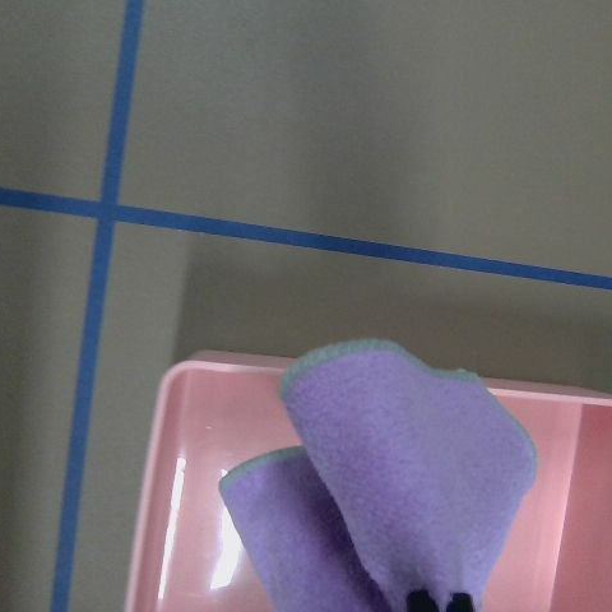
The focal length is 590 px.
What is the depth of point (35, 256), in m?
0.352
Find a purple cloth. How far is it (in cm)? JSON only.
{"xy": [427, 466], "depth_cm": 16.5}
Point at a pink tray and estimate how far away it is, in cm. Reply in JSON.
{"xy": [588, 547], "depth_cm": 42.6}
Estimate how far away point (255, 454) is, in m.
0.394
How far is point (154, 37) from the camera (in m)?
0.363
